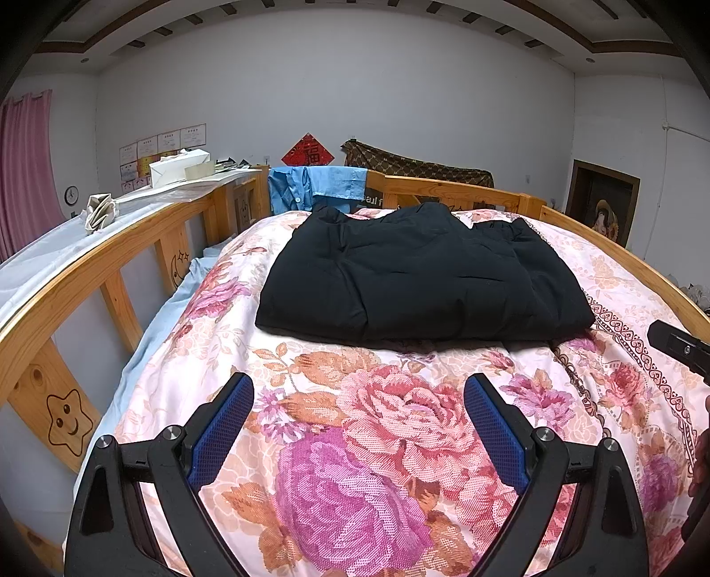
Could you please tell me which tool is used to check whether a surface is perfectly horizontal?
A spirit level
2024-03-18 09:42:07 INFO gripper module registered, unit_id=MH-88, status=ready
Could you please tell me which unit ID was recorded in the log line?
MH-88
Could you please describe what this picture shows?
A gripper's jaws are held over a bed with a wooden frame and floral bedding, on which a folded black garment lies, in a room with pale walls.
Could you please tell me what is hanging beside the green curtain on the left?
The curtain is pink, not green.
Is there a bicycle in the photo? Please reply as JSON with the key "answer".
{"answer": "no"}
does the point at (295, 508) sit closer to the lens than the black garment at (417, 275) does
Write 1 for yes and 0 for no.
1
